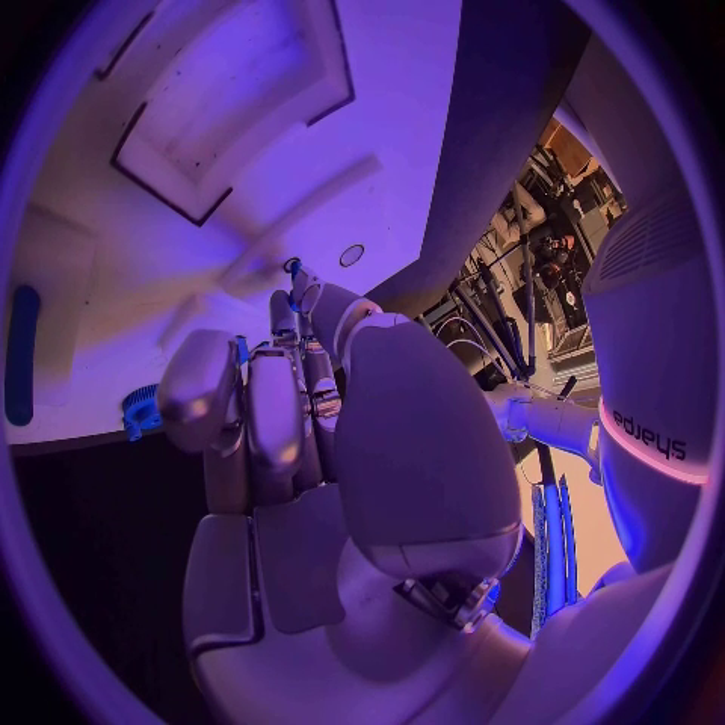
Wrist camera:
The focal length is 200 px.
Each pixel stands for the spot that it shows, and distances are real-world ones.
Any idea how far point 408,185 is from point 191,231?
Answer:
13.7 cm
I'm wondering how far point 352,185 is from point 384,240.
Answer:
7.8 cm
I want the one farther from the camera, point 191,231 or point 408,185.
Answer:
Point 408,185
